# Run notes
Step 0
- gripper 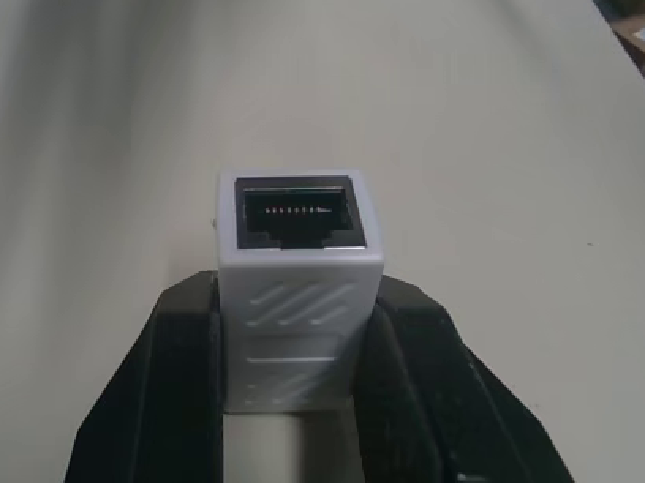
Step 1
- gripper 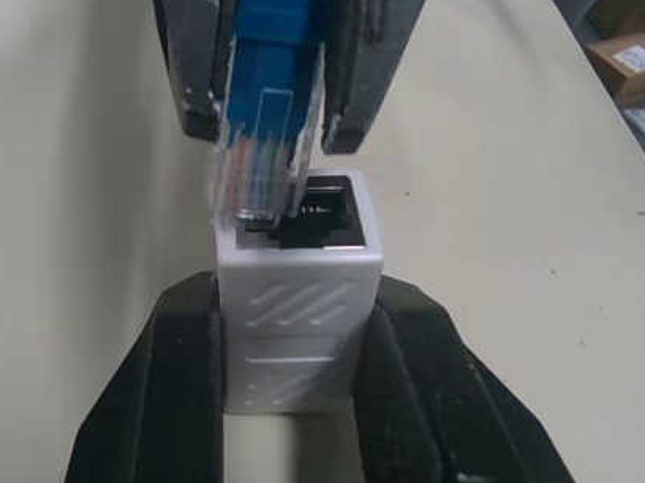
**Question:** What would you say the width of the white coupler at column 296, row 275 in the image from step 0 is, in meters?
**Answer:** 0.020

